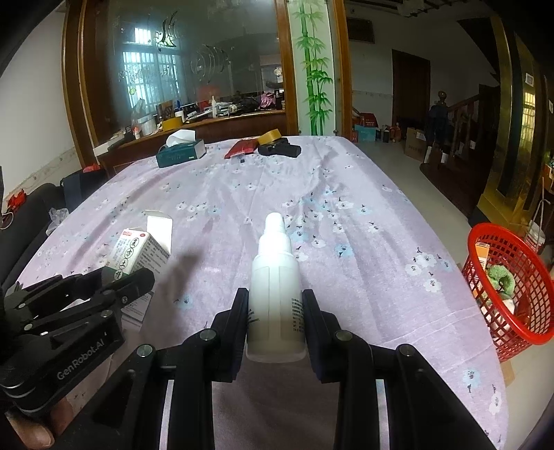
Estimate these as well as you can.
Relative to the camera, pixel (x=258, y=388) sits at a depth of 12.6 cm.
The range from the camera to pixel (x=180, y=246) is 26.7 cm.
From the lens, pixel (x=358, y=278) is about 19.5 cm away.
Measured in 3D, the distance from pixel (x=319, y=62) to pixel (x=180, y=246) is 105.2 cm.
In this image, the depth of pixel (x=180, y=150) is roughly 56.2 cm.
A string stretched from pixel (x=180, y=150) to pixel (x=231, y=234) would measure 44.9 cm.
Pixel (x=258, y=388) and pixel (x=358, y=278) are 13.6 cm apart.
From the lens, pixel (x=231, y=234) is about 27.6 cm away.
